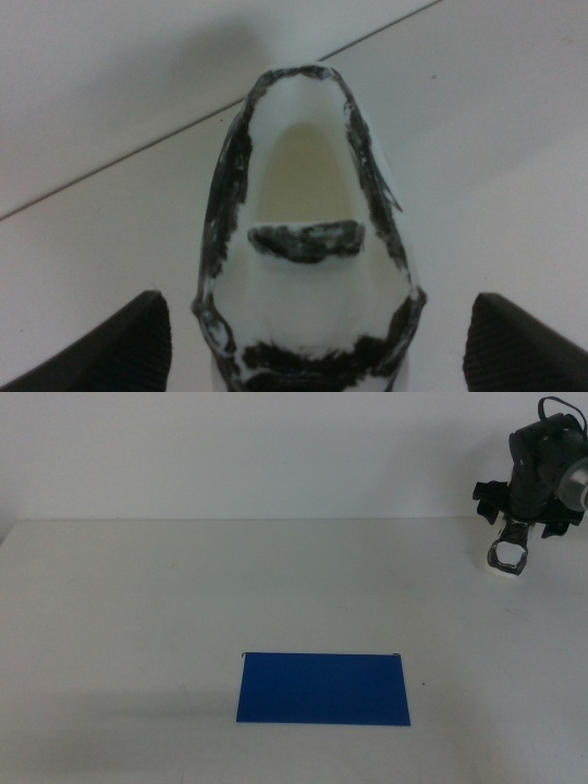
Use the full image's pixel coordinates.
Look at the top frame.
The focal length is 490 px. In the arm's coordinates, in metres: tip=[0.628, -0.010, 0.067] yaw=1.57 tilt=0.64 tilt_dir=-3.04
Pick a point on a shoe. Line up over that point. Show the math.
Shoe: pixel (308, 235)
Where the gripper would land: (318, 325)
Gap right in the image ≈ -0.001 m
Gap up in the image ≈ 0.017 m
Image right, in the arm's axes = (cos(yaw), sin(yaw)) = (cos(1.57), sin(1.57)) = (0.001, 1.000)
Image up, in the arm's axes = (-sin(yaw), cos(yaw)) = (-1.000, 0.001)
Move = gap right · image right + gap up · image up = -0.001 · (0.001, 1.000) + 0.017 · (-1.000, 0.001) = (-0.017, -0.001) m
New position = tip + move = (0.628, -0.010) + (-0.017, -0.001) = (0.611, -0.011) m
Length of the move = √((-0.017)² + (-0.001)²) = 0.017 m
Already lined up (within 0.02 m)? 0.017 < 0.02, so yes
